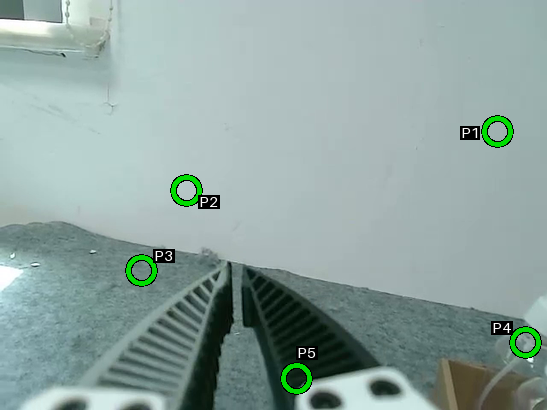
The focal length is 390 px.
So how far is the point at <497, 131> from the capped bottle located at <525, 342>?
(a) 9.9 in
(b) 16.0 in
(a)

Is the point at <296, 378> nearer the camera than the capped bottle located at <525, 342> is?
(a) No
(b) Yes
(b)

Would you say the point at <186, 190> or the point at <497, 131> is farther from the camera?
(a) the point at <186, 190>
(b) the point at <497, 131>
(a)

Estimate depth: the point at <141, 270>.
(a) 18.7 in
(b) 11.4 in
(a)

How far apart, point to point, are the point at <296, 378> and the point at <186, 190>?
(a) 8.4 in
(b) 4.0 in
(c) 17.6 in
(c)

